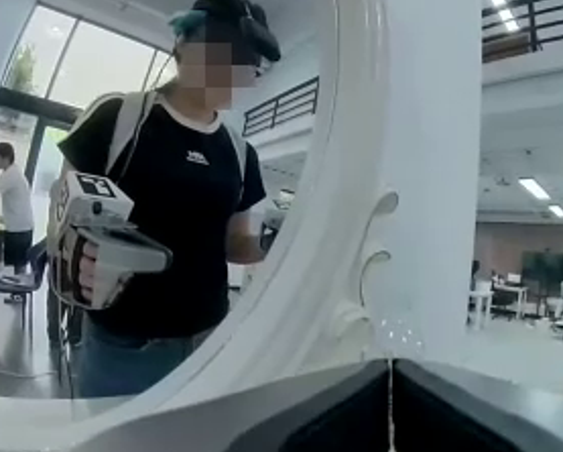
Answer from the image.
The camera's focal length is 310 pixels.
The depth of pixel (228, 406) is 3.0 inches.
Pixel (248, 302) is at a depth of 10.2 inches.
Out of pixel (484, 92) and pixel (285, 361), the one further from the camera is pixel (484, 92).
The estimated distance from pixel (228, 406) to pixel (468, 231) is 22.6 inches.
